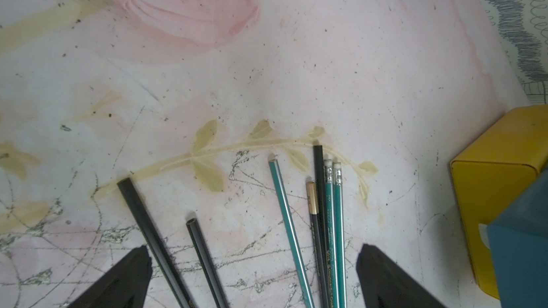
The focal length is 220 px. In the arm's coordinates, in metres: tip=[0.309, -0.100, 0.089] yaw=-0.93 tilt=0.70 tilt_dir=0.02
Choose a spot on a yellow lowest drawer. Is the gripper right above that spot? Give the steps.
Yellow lowest drawer: at (499, 165)
Spot straight below the gripper: (210, 216)
Gap right in the picture ≈ 0.304 m
Gap up in the picture ≈ 0.030 m
Picture right, in the arm's axes = (cos(yaw), sin(yaw)) = (cos(-0.93), sin(-0.93)) = (0.598, -0.802)
Picture up, in the arm's axes = (-sin(yaw), cos(yaw)) = (0.802, 0.598)
Move = gap right × picture right + gap up × picture up = 0.304 × (0.598, -0.802) + 0.030 × (0.802, 0.598) = (0.206, -0.226) m
Goal = tip + move = (0.309, -0.100) + (0.206, -0.226) = (0.515, -0.326) m
Distance to move = √(0.206² + (-0.226)²) = 0.306 m
Lined up (within 0.02 m)? 0.306 ≥ 0.02, so no
